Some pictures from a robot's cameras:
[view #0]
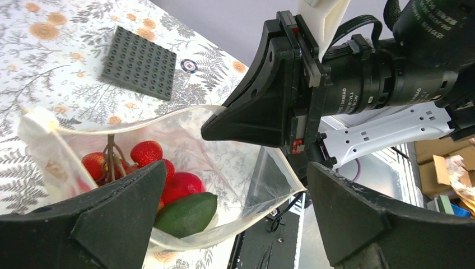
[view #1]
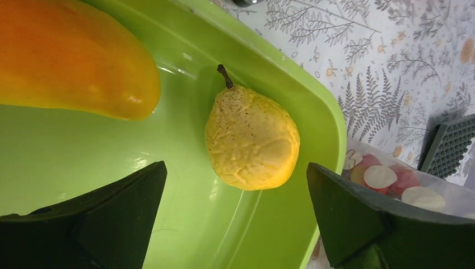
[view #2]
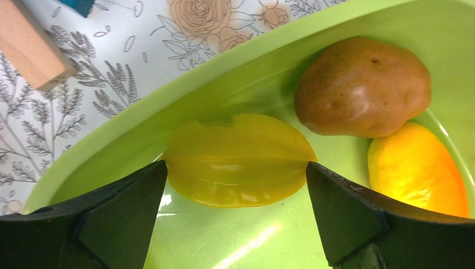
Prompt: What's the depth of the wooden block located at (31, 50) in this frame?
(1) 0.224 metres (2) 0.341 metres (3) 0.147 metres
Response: 3

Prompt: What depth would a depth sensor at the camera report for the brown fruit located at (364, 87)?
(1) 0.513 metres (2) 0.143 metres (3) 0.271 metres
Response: 2

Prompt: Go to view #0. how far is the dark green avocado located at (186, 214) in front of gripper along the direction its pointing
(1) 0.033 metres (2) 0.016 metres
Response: 1

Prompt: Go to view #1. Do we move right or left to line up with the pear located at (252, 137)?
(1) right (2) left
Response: 1

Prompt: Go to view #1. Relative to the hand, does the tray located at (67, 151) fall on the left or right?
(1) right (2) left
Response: 2

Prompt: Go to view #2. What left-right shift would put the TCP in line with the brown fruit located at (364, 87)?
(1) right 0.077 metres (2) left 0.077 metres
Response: 1

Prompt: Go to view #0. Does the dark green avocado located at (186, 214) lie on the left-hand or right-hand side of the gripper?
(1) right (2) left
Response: 2

